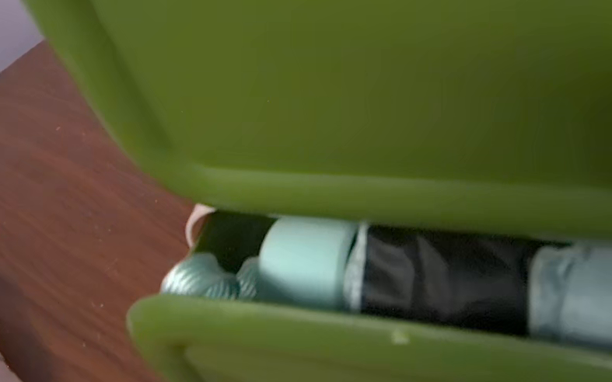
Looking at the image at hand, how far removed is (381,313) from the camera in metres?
0.096

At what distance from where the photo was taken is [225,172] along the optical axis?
0.087 metres

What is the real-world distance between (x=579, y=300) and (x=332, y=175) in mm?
42

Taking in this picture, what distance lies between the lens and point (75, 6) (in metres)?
0.069

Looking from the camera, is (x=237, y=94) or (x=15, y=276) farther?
(x=15, y=276)

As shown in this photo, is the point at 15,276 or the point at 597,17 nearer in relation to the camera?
the point at 597,17

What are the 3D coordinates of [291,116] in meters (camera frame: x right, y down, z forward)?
(-0.002, -0.010, 0.077)

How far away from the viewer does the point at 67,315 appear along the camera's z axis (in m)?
0.307

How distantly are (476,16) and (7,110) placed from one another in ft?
1.817

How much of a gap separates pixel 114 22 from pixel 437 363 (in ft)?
0.233

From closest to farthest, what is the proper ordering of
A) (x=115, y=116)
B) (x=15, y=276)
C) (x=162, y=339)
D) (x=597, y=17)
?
(x=597, y=17), (x=115, y=116), (x=162, y=339), (x=15, y=276)

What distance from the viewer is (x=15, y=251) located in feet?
1.162

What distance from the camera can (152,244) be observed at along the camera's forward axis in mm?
333

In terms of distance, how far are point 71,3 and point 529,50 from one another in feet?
0.195

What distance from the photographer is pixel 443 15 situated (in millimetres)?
62

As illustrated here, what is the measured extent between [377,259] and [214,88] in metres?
0.041

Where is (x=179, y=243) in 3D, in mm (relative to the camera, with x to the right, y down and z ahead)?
(-82, 30, 330)

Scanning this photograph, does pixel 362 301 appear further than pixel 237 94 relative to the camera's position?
Yes

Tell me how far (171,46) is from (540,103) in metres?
0.049

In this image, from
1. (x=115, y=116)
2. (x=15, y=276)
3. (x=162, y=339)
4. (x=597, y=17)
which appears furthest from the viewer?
(x=15, y=276)

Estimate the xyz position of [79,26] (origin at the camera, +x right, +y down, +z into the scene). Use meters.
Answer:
(-0.033, -0.022, 0.071)

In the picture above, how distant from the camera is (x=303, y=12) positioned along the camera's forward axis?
65 millimetres

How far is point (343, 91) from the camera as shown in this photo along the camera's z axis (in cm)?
7.2
